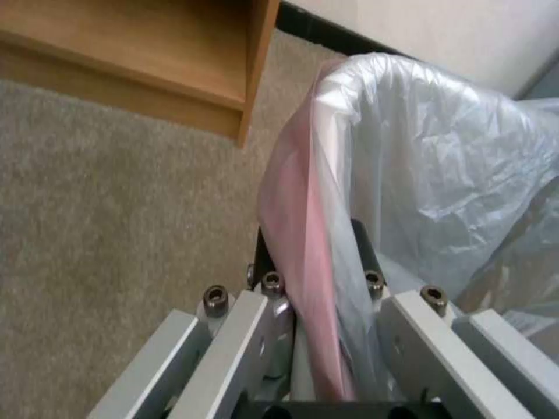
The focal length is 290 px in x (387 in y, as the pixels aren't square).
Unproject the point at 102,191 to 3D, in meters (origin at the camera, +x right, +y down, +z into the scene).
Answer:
(-0.223, -0.018, 0.358)

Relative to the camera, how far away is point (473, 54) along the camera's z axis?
2.513ft

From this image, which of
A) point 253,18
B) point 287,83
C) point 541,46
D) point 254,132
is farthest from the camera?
point 541,46

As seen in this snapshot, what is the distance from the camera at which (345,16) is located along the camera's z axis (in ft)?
2.22

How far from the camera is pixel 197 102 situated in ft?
1.38

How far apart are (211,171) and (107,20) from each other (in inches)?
8.21

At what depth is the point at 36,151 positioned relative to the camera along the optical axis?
1.135 ft

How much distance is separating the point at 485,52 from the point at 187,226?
85.0cm

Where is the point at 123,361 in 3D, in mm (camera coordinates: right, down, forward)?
(-164, 119, 296)

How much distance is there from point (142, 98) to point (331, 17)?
47.4 cm

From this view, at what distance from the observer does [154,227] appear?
36.3 cm

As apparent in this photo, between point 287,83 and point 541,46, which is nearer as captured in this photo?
point 287,83

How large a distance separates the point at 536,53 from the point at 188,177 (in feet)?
3.15

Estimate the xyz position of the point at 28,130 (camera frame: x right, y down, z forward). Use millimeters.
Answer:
(-313, -75, 352)

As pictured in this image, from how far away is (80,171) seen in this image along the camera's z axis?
357mm

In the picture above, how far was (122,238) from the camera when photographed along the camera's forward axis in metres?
0.34

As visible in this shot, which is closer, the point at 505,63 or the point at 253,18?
the point at 253,18

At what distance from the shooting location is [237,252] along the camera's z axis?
1.282ft

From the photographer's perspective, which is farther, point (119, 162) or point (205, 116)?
point (205, 116)

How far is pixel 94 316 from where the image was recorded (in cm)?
30.1

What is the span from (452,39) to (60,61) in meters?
0.84

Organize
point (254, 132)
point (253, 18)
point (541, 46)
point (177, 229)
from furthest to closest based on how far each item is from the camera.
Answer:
point (541, 46) → point (254, 132) → point (253, 18) → point (177, 229)
